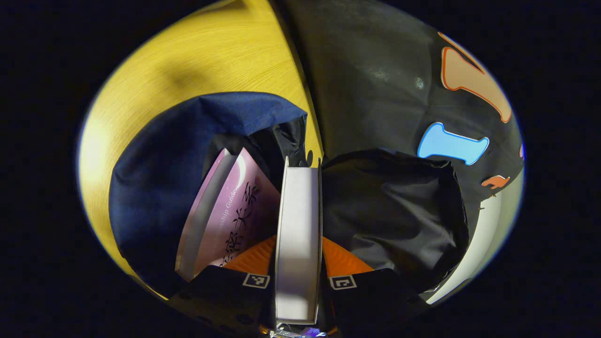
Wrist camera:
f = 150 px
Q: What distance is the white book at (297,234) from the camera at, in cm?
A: 10.9 centimetres
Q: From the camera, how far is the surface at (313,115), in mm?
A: 446 millimetres
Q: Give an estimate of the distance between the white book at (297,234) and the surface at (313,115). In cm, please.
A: 42.7 centimetres
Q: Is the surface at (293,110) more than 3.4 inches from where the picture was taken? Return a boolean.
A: true
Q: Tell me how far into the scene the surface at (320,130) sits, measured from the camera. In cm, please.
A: 50.8 centimetres
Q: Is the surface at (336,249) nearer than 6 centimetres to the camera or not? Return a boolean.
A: false
